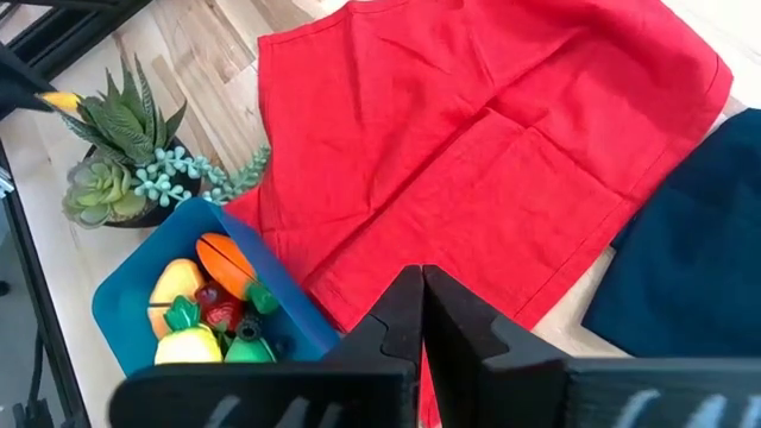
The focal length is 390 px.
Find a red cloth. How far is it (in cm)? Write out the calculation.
Pixel: (482, 123)
Endpoints: (270, 165), (675, 165)
Size in the image = 675 - 270 = 405 px
Physical size: about 33.1 cm
Distance = focal length * physical size / size in the image = 390 * 33.1 / 405 = 31.9 cm
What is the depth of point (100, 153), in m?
0.33
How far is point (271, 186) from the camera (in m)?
0.35
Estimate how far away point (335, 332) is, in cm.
31.0
